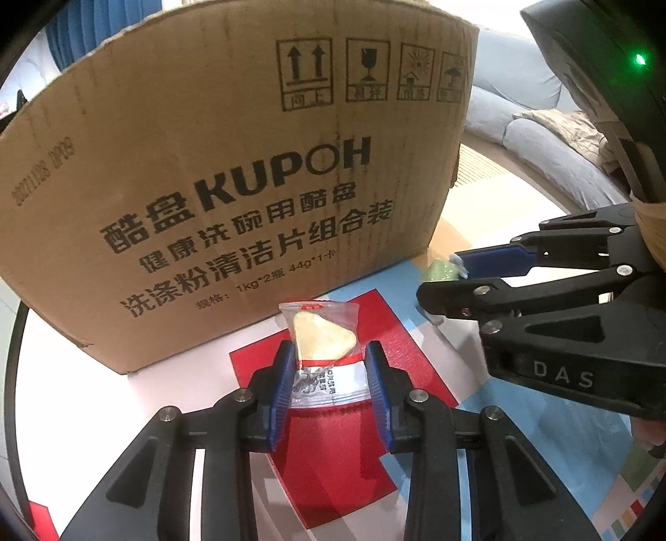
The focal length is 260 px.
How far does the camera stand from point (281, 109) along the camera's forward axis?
6.3cm

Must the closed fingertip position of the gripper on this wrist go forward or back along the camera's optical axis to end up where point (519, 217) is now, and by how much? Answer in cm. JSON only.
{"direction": "forward", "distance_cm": 7.4}

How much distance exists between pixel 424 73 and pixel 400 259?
0.117m

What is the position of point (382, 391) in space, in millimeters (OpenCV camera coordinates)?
(16, 34, 75)

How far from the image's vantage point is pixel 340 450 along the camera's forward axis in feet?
0.337

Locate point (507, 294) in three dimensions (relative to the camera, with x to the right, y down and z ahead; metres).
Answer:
(0.065, 0.004, 0.078)

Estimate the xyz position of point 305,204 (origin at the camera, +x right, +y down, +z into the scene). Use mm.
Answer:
(-10, -31, 96)

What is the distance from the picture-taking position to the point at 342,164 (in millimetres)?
89

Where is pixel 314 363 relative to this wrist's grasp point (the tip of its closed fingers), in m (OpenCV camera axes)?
(-0.007, 0.001, -0.021)

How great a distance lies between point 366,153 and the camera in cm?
8.9

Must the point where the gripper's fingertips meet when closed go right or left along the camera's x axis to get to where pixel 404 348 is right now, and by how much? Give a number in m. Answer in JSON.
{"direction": "right", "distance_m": 0.041}

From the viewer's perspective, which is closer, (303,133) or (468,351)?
(303,133)

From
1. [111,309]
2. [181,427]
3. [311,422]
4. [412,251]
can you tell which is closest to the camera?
[181,427]

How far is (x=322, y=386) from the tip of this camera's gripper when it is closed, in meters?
0.027

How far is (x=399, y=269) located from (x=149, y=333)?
156 millimetres

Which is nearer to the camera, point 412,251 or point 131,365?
point 131,365

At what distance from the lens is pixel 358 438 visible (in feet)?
0.348

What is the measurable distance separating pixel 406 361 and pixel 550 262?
0.311 ft

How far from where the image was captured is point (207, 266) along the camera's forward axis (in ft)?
0.315

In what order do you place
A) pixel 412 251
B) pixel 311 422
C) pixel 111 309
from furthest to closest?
pixel 412 251, pixel 311 422, pixel 111 309

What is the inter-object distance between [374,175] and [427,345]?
94 mm

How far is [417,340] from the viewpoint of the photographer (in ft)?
0.444

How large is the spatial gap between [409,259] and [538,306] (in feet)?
0.369

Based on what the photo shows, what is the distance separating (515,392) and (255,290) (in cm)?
15.5

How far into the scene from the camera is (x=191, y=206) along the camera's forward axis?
2.89 inches

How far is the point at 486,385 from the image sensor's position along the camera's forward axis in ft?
0.377

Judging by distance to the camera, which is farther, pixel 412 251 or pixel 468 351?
pixel 412 251
